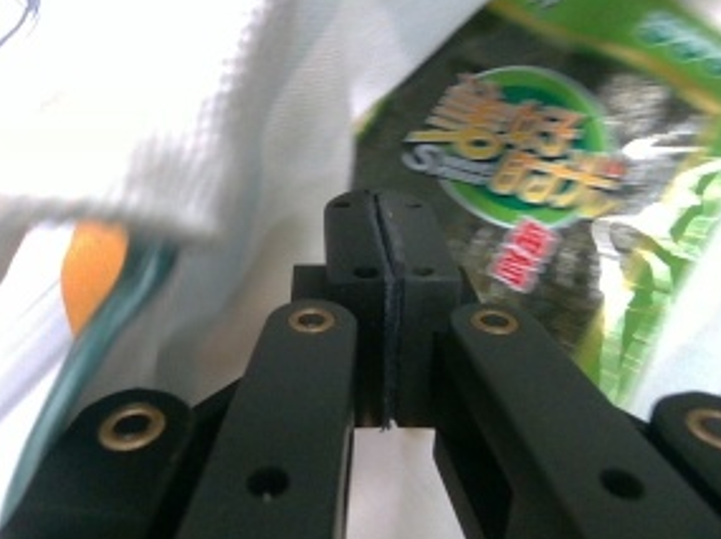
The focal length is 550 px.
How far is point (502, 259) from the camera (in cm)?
14.5
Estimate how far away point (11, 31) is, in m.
0.191
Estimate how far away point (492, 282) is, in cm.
14.3
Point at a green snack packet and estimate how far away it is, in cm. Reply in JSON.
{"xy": [573, 127], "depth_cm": 15.5}
